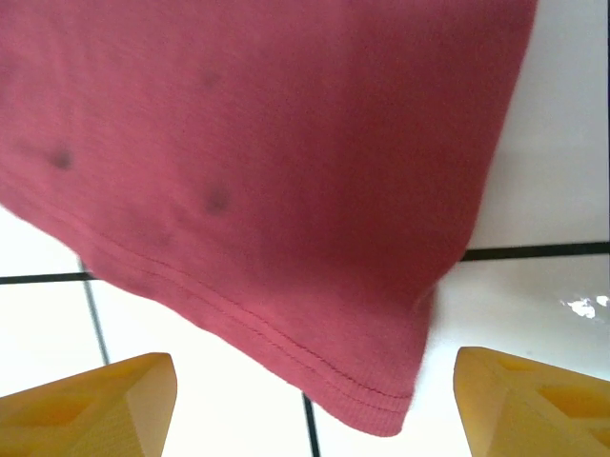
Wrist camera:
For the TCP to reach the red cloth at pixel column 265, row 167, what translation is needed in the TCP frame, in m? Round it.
0.02 to the left, then 0.03 up, then 0.06 forward
